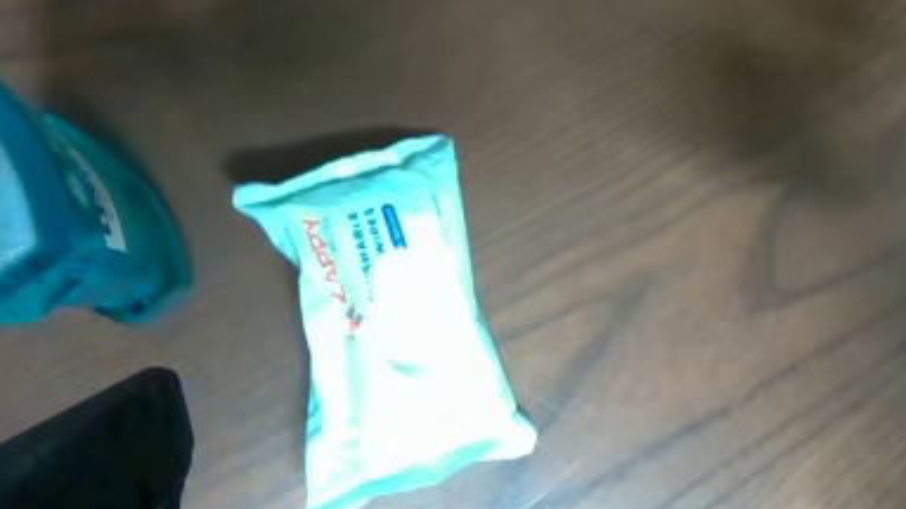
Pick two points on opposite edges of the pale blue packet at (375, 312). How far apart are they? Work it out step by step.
Actual size ≈ 11.8 cm
Edges: (334, 162), (424, 486)
Size in pixels = √((424 - 334)² + (486 - 162)²) = 336 px
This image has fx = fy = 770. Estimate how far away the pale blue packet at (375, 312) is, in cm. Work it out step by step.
Distance = focal length × actual size / size in pixels = 770 × 11.8 / 336 = 27.0 cm
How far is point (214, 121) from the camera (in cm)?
29.4
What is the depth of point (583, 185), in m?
0.324
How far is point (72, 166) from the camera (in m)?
0.182
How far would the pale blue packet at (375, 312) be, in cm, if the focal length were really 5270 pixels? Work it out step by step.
Distance = focal length × actual size / size in pixels = 5270 × 11.8 / 336 = 185.1 cm
